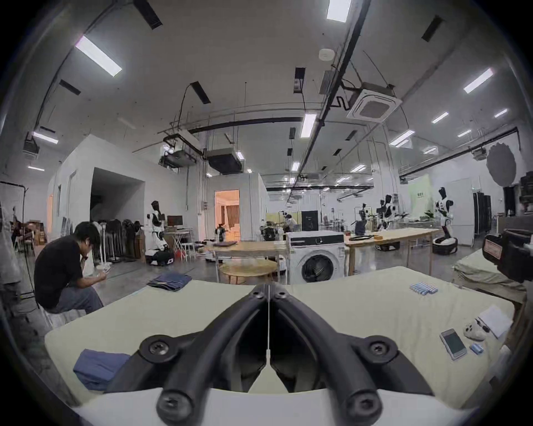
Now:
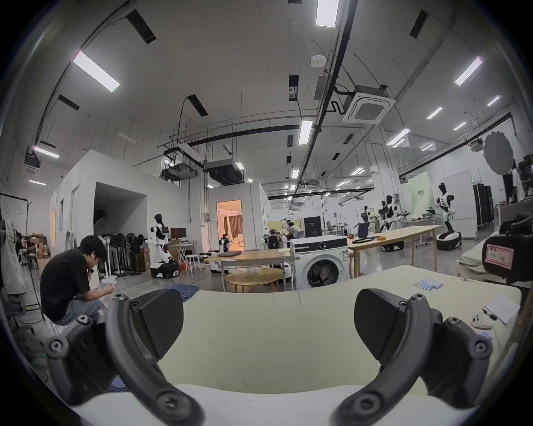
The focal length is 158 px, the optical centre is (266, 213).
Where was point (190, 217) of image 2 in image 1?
[187, 205]
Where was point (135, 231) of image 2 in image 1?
[132, 217]
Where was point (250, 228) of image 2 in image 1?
[247, 219]
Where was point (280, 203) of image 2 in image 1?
[278, 195]
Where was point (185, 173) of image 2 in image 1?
[184, 160]
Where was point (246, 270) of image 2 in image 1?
[241, 261]
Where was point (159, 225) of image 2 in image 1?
[155, 212]
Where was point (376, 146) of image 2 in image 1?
[378, 144]
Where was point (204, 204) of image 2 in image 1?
[202, 193]
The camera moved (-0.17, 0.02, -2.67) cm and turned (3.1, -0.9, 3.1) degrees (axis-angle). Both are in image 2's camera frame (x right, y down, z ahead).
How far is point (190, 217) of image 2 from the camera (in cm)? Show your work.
Match in image 1: (187, 205)
Lens distortion: too large to triangulate
Depth ≈ 602.9 cm
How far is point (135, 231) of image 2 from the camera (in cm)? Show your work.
Match in image 1: (132, 217)
Lens distortion: too large to triangulate
Depth ≈ 398.9 cm
